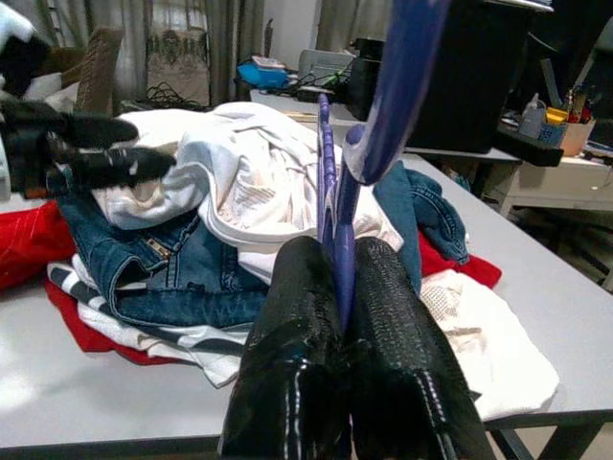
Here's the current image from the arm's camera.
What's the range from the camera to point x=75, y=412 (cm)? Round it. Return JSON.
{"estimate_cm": 26}
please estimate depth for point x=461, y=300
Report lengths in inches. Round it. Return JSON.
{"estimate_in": 14}
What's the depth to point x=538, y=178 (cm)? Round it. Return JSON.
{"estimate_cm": 106}
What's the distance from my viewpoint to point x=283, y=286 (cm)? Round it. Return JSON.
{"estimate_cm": 7}
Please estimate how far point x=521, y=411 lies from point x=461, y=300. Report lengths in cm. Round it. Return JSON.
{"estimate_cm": 10}
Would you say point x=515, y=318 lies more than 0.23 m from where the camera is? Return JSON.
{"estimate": true}
